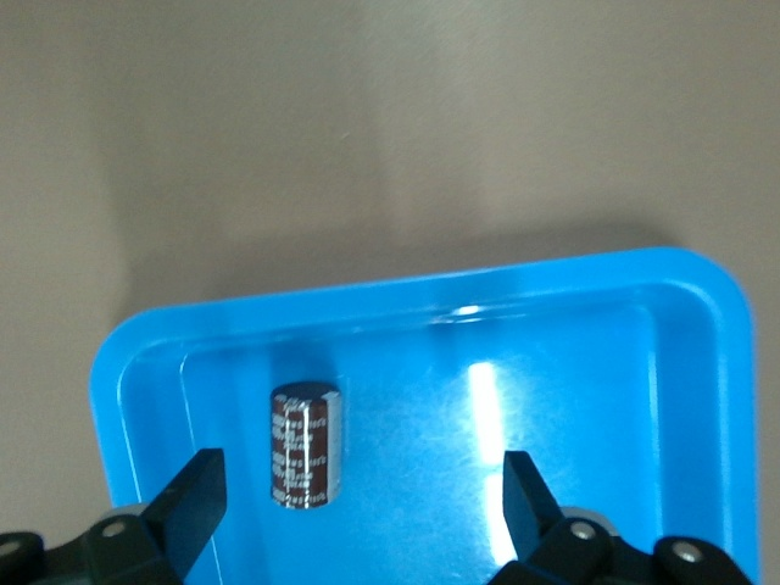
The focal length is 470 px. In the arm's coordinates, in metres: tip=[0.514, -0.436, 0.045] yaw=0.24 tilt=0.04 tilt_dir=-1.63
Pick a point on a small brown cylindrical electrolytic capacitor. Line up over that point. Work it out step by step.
Small brown cylindrical electrolytic capacitor: at (307, 407)
Spot straight below the gripper: (373, 417)
Gap right in the picture ≈ -0.024 m
Gap up in the picture ≈ 0.016 m
Picture right, in the arm's axes = (cos(yaw), sin(yaw)) = (cos(0.24), sin(0.24)) = (0.971, 0.238)
Picture up, in the arm's axes = (-sin(yaw), cos(yaw)) = (-0.238, 0.971)
Move = gap right · picture right + gap up · picture up = -0.024 · (0.971, 0.238) + 0.016 · (-0.238, 0.971) = (-0.027, 0.010) m
Goal = tip + move = (0.514, -0.436) + (-0.027, 0.010) = (0.487, -0.426) m
Distance to move = √((-0.027)² + 0.010²) = 0.029 m
Lined up before moving (within 0.02 m)? 0.029 ≥ 0.02, so no
